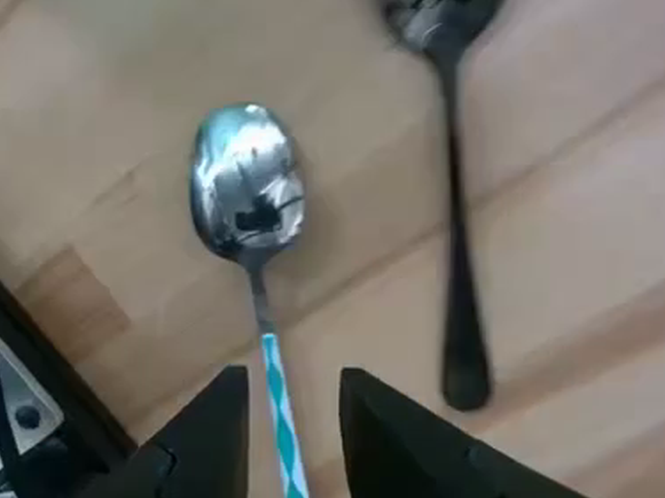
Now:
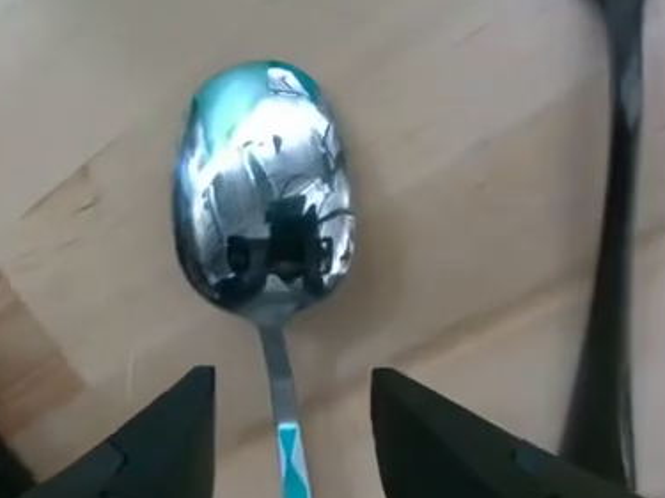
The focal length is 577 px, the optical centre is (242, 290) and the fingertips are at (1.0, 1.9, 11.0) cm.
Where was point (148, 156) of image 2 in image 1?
[170, 164]
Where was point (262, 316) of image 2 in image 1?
[248, 261]
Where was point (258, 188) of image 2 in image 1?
[244, 182]
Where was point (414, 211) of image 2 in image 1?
[339, 193]
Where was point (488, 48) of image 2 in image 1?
[374, 94]
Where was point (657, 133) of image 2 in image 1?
[473, 142]
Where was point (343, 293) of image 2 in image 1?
[299, 244]
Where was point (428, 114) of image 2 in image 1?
[342, 133]
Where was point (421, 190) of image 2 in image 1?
[342, 180]
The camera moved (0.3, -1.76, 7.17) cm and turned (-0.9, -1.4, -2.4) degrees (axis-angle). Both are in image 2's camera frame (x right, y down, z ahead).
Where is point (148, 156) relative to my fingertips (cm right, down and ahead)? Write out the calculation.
Match in image 1: (170, 164)
Lens distortion: small
With the camera's turn undone = (170, 164) rotated by (0.9, 1.4, 2.4) degrees = (190, 152)
Shift in x = 190 - 148 = 42 px
Pixels from centre = 190 - 242 = -52 px
Depth = (focal length * move right - pixels from centre * move ahead) / shift = (577 * 0.3 - (-52) * 7.17) / 42 = (173.1 - (-372.84)) / 42 = 545.94 / 42 = 13.0 cm
Right of the camera = (x - centre x) * depth / focal length = (148 - 242) * 13.0 / 577 = -2.1 cm
Down from the camera = (y - centre y) * depth / focal length = (156 - 290) * 13.0 / 577 = -3.0 cm
Offset = (right, down, depth) - fingertips = (-2.1, -3.0, 13.0) - (1.0, 1.9, 11.0) = (-3.1, -4.9, 2.0) cm
Between the fingers? no
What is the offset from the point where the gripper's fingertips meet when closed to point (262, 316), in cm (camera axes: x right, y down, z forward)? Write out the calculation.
Match in image 1: (248, 261)
Lens distortion: small
With the camera's turn undone = (248, 261) rotated by (0.9, 1.4, 2.4) degrees = (264, 252)
Shift in y = 252 - 316 = -64 px
Pixels from centre = 252 - 290 = -38 px
Depth = (focal length * move down - pixels from centre * move ahead) / shift = (577 * (-1.76) - (-38) * 7.17) / (-64) = (-1015.52 - (-272.46)) / (-64) = -743.06 / (-64) = 11.6 cm
Right of the camera = (x - centre x) * depth / focal length = (262 - 242) * 11.6 / 577 = 0.4 cm
Down from the camera = (y - centre y) * depth / focal length = (316 - 290) * 11.6 / 577 = 0.5 cm
Offset = (right, down, depth) - fingertips = (0.4, 0.5, 11.6) - (1.0, 1.9, 11.0) = (-0.6, -1.4, 0.6) cm
Between the fingers? maybe
